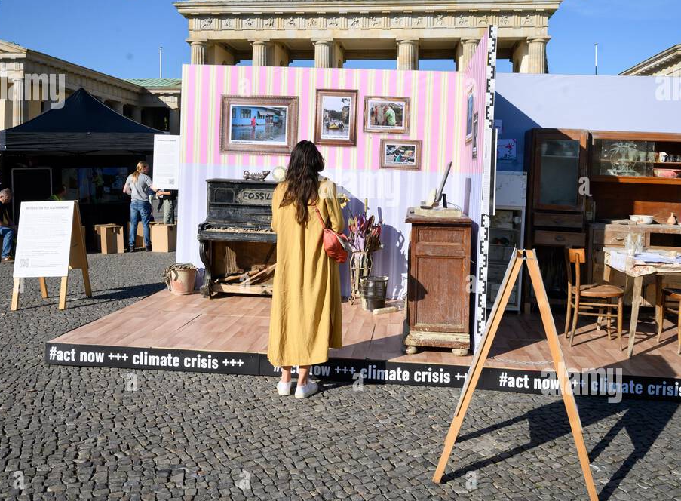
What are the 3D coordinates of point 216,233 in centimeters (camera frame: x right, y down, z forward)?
(-153, -22, 726)

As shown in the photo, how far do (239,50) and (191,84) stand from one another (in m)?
33.2

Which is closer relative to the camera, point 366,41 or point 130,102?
point 366,41

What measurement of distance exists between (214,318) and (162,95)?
4778cm

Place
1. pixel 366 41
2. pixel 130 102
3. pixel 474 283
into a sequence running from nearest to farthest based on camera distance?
pixel 474 283 < pixel 366 41 < pixel 130 102

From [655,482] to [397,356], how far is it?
231cm

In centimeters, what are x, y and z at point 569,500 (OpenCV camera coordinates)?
(123, 134, 315)

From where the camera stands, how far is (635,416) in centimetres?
436

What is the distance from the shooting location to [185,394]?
4.75m

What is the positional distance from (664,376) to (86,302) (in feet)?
22.6

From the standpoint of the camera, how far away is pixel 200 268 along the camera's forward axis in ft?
26.2

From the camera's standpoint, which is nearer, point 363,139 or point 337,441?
point 337,441

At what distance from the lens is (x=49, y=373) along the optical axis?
204 inches

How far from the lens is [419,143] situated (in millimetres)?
7485

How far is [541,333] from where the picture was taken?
617cm

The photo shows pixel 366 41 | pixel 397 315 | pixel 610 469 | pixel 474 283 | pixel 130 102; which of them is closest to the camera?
pixel 610 469

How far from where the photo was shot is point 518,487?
3.31 meters

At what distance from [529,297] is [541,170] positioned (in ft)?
5.33

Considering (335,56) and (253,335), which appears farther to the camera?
(335,56)

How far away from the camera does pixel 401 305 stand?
7.33m

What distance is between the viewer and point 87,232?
45.5 feet

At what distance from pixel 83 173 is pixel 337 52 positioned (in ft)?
80.6

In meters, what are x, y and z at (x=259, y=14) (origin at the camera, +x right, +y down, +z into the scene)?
(-4.83, -14.14, 34.38)
